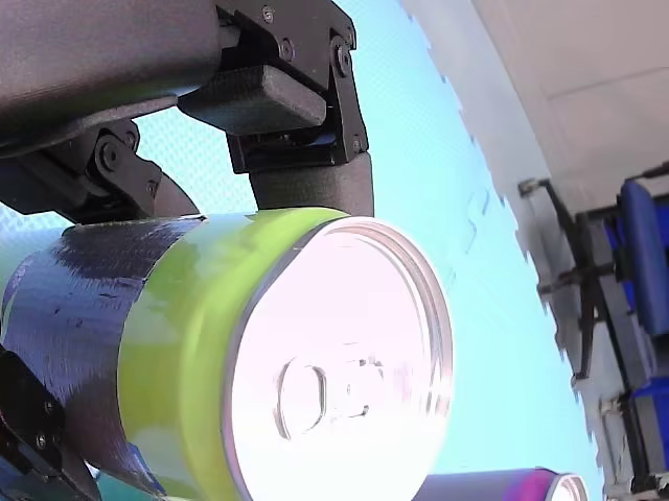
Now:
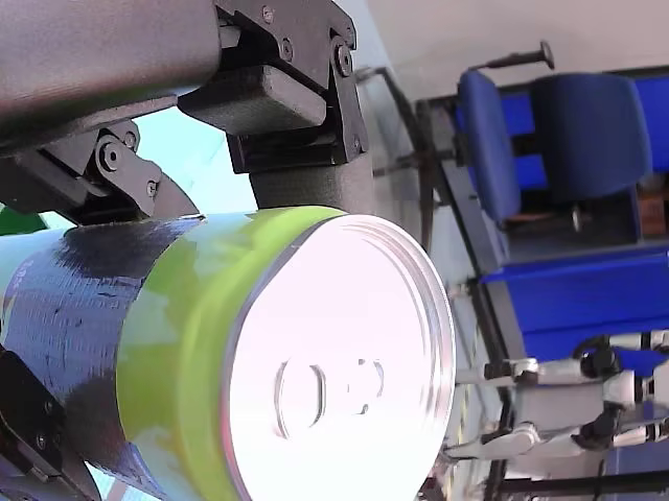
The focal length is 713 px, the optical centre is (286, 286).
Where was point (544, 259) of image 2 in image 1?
out of view
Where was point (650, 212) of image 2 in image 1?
out of view
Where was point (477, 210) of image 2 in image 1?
[631, 325]
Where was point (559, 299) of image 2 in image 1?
out of view
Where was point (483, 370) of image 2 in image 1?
[630, 484]
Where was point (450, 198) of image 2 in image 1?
[605, 314]
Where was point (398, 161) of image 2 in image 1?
[561, 277]
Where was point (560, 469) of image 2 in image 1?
out of view
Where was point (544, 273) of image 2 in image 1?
out of view
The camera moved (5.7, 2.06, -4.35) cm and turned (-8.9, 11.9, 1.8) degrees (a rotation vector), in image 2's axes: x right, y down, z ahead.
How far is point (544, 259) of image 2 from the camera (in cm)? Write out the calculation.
In image 1: out of view, so can't triangulate
Estimated depth ≈ 280.9 cm
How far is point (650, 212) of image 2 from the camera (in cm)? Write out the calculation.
In image 1: out of view, so can't triangulate
Estimated depth ≈ 250.4 cm
